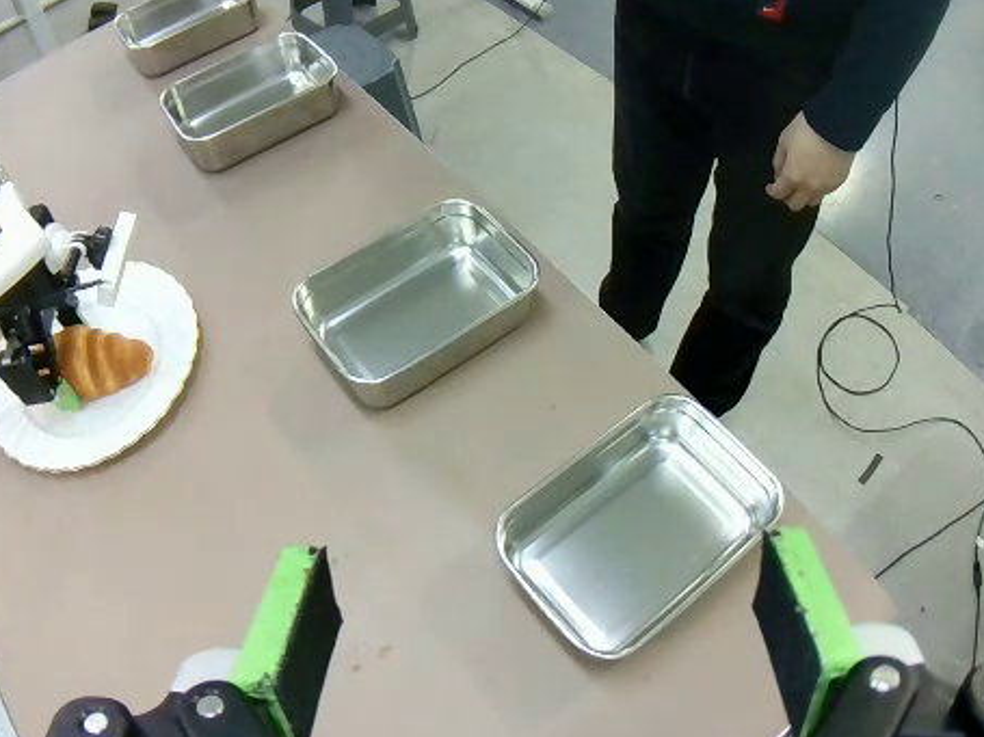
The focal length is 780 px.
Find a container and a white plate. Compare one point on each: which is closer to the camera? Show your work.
Container: pixel (440, 288), depth ≈ 68.5 cm
White plate: pixel (50, 439), depth ≈ 59.8 cm
Comparison: 59.8 < 68.5
Closer to the camera: white plate
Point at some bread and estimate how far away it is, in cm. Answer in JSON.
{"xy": [98, 359], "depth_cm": 61.3}
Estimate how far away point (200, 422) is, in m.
0.62
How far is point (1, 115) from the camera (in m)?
0.89
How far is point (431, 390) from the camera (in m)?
0.64
